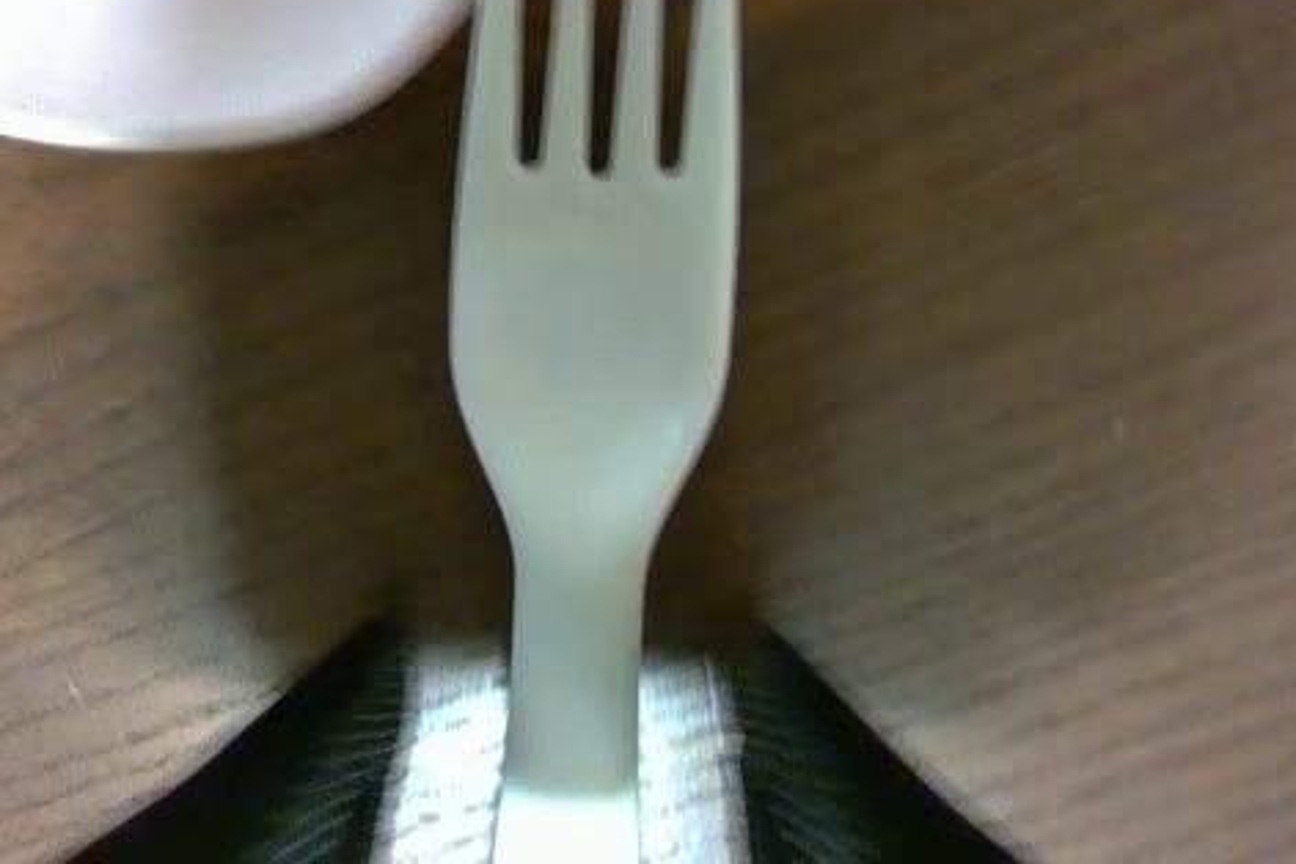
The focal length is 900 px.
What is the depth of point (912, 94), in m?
0.083
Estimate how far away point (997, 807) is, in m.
0.102
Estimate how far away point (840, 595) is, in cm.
9.6
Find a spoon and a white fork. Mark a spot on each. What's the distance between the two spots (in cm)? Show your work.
Spoon: pixel (136, 12), depth ≈ 8.2 cm
White fork: pixel (592, 282), depth ≈ 8.3 cm
Difference across the image ≈ 4.9 cm
Depth difference = 8.3 - 8.2 = 0.1 cm
Total distance = √(difference across the image² + depth difference²) = √(4.9² + 0.1²) = 4.9 cm
